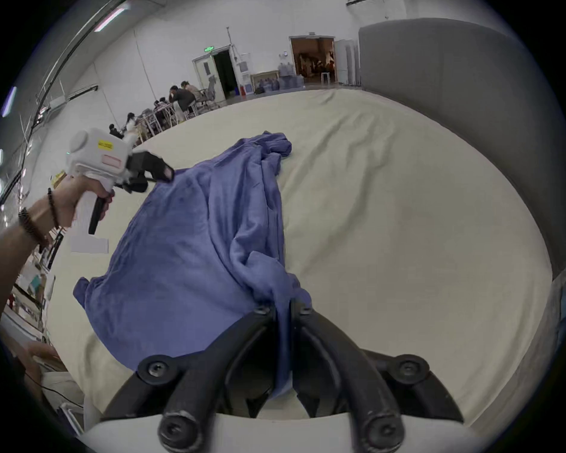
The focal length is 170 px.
Taking 600 centimetres as the threshold, is pixel column 207, row 102 beyond it from the camera?
Answer:
nope
Along the viewing direction, how far away is pixel column 229, row 186? Use cm. Tell me briefly.
Answer:
Close to 23.5 centimetres.
Relative to the camera, is pixel column 416, row 324 farther off than pixel column 293, row 178?
Answer:
nope
